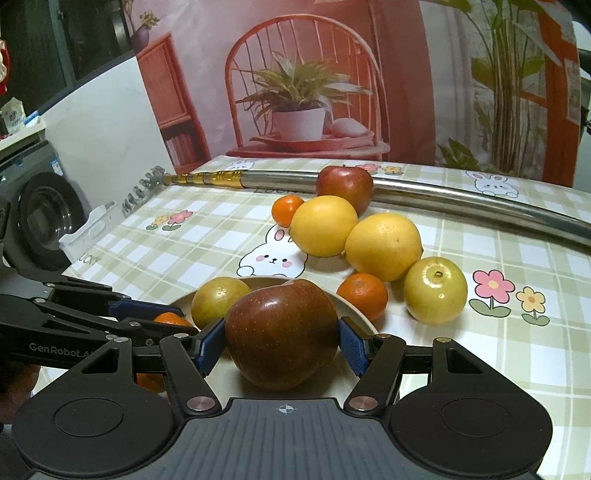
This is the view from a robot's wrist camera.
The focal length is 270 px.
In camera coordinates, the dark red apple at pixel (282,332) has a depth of 4.6 in.
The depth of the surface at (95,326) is 4.7 in.
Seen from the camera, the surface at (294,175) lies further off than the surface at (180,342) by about 10.9 in.
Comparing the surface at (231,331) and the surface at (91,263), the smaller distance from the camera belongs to the surface at (231,331).
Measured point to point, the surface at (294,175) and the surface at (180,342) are 12.5 in apart.
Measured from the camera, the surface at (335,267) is 9.7 in away.
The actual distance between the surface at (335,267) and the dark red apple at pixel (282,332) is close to 5.5 in.
